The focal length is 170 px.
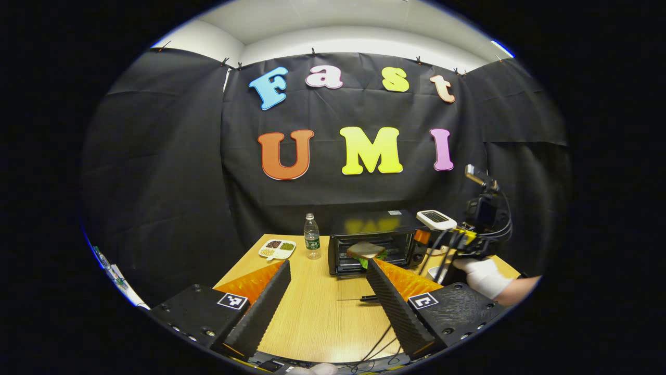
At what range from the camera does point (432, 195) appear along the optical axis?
847 millimetres

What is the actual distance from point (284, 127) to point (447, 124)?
976 mm

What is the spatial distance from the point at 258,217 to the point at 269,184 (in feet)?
0.785

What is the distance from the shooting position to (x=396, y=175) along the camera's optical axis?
2.785 ft

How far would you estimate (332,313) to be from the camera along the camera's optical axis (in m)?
0.334

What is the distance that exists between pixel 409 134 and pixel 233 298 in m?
1.015

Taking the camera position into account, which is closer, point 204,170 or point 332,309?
point 332,309

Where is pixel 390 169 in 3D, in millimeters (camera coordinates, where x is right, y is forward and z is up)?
(320, 853, 139)

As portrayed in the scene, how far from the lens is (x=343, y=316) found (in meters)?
0.318

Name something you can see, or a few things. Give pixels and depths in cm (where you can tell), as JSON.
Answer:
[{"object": "open oven", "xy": [370, 240]}, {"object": "sectioned dish", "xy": [277, 249], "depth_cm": 65.7}, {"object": "bottle", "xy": [311, 237], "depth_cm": 61.3}]

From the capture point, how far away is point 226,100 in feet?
2.381

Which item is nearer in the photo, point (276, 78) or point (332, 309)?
point (332, 309)

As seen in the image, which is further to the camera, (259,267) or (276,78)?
(276,78)

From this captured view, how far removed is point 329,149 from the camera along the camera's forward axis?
84.1 centimetres

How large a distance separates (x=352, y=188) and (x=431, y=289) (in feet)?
2.566

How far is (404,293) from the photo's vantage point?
3.12 inches

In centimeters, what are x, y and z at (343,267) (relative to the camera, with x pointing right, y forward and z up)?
(4.0, 50.8, -29.1)

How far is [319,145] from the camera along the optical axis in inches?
32.97
